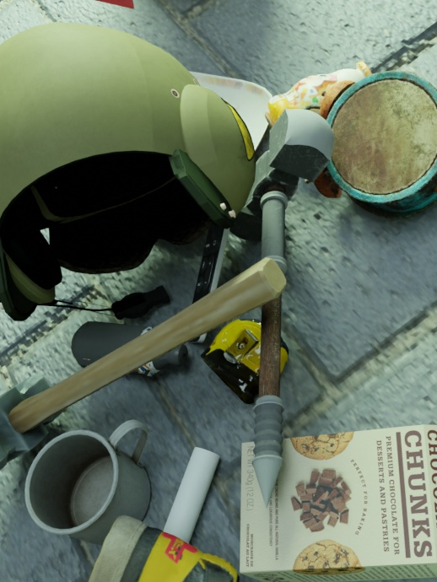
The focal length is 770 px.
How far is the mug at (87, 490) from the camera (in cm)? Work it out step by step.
Edges: (25, 483), (150, 483)
Physical size across the view ≈ 10.5 cm
Apparent size = 150 - 25 = 125 px
Distance = focal length * physical size / apparent size = 770 * 10.5 / 125 = 64.7 cm
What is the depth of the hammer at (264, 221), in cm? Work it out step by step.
Edges: (322, 117), (261, 495)
Physical size across the view ≈ 30.6 cm
Apparent size = sqrt((322 - 261)^2 + (495 - 117)^2) = 383 px
Distance = focal length * physical size / apparent size = 770 * 30.6 / 383 = 61.5 cm
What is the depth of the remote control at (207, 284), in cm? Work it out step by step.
Edges: (220, 226), (194, 343)
Physical size across the view ≈ 11.0 cm
Apparent size = sqrt((220 - 194)^2 + (343 - 226)^2) = 120 px
Distance = focal length * physical size / apparent size = 770 * 11.0 / 120 = 70.6 cm
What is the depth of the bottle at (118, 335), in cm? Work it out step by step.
Edges: (71, 341), (187, 358)
Physical size across the view ≈ 10.7 cm
Apparent size = sqrt((187 - 71)^2 + (358 - 341)^2) = 117 px
Distance = focal length * physical size / apparent size = 770 * 10.7 / 117 = 70.4 cm
